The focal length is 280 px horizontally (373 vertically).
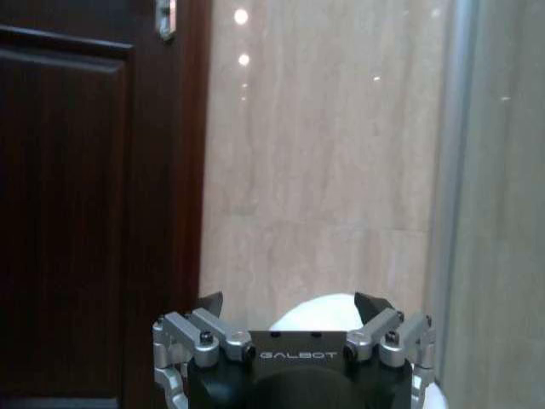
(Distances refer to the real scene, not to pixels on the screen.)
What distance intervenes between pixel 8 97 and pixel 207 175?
0.485m

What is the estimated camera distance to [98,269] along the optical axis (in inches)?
26.23

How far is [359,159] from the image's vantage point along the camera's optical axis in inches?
24.00

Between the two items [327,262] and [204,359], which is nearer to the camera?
[204,359]

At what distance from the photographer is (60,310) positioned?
66.4cm

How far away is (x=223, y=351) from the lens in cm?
13.3

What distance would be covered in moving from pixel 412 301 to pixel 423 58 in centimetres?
41.4

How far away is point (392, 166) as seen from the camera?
0.619 metres

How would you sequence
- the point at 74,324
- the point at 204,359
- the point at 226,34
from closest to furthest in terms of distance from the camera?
1. the point at 204,359
2. the point at 226,34
3. the point at 74,324

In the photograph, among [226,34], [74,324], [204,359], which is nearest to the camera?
[204,359]

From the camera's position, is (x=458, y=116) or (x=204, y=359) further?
(x=458, y=116)

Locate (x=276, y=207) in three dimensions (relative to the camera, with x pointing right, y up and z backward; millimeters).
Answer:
(1, 3, -593)

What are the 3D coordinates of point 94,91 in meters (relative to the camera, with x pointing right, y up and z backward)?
(-0.424, 0.206, -0.641)

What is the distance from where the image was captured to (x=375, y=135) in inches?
24.05

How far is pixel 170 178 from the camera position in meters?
0.667

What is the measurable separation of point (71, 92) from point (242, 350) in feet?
2.398

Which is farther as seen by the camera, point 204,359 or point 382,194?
point 382,194

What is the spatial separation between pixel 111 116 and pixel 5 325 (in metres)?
0.451

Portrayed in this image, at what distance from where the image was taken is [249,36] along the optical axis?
57.1 centimetres

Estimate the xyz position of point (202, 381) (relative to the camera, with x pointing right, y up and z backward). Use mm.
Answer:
(-32, -55, -117)

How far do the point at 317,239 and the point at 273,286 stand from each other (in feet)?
0.400

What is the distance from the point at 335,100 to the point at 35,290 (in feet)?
2.554

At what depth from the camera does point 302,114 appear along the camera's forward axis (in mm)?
590
